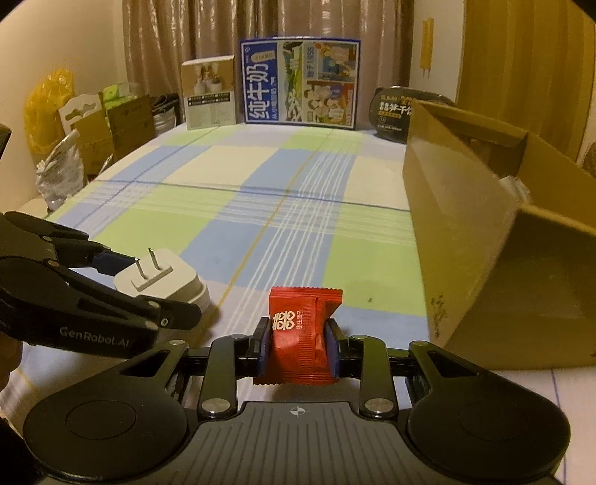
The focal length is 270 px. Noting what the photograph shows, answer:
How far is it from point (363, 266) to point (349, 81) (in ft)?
1.591

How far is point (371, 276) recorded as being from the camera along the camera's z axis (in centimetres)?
24.6

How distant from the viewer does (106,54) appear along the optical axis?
116.8cm

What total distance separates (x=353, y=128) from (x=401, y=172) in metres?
0.240

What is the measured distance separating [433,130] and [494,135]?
20.9 centimetres

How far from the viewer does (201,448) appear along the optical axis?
43 mm

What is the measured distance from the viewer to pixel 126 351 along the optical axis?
0.107 m

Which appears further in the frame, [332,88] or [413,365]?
[332,88]

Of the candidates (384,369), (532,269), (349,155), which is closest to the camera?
(384,369)

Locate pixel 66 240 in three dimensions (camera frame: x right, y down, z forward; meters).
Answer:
(-0.161, -0.013, 0.146)

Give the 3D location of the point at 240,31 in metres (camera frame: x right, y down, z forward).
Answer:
(-0.311, -1.247, 1.135)

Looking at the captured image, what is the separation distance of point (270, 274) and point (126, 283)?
12.4 centimetres

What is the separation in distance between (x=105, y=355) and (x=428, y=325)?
0.216m

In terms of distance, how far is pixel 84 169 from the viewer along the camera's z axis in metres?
0.988

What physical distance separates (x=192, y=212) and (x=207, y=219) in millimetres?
29

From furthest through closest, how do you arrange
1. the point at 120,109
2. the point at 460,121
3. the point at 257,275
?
the point at 120,109 > the point at 460,121 > the point at 257,275

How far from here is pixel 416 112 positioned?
0.990ft

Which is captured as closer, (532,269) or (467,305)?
(532,269)

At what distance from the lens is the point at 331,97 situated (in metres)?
0.560

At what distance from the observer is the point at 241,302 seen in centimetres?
22.2

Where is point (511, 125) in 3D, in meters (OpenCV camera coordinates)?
(0.329, -0.203, 0.297)

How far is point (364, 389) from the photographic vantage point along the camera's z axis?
0.213ft
